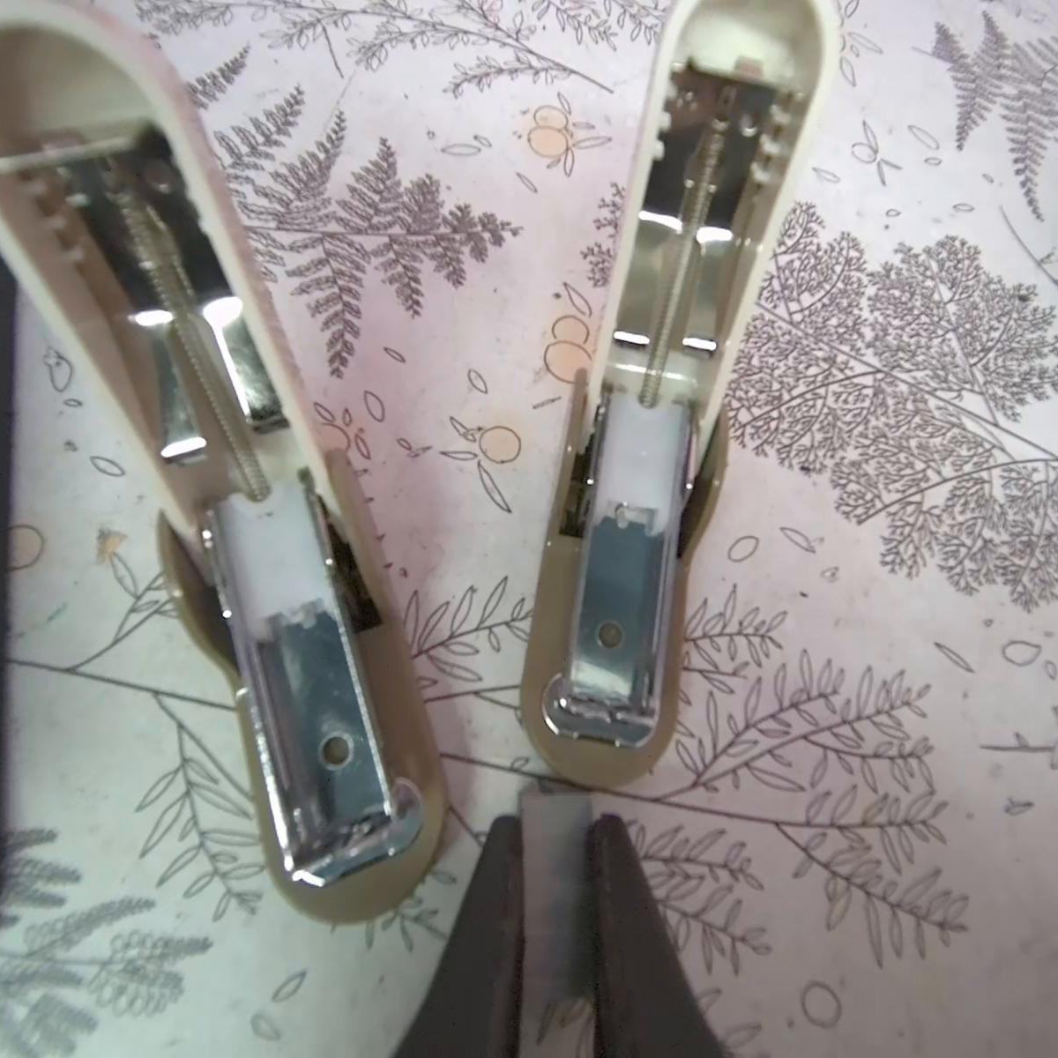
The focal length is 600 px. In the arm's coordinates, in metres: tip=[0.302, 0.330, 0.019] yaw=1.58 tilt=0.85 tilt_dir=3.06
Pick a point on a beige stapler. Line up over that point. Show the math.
Beige stapler: pixel (625, 597)
Where the gripper would land: (550, 848)
Error right in the picture ≈ 0.011 m
Error up in the picture ≈ 0.036 m
Picture right, in the arm's axes = (cos(yaw), sin(yaw)) = (cos(1.58), sin(1.58)) = (-0.009, 1.000)
Picture up, in the arm's axes = (-sin(yaw), cos(yaw)) = (-1.000, -0.009)
Move = error right · picture right + error up · picture up = 0.011 · (-0.009, 1.000) + 0.036 · (-1.000, -0.009) = (-0.036, 0.011) m
Target = tip + move = (0.302, 0.330) + (-0.036, 0.011) = (0.266, 0.341) m
Length of the move = √((-0.036)² + 0.011²) = 0.038 m
Lined up already (within 0.02 m)? 0.038 ≥ 0.02, so no
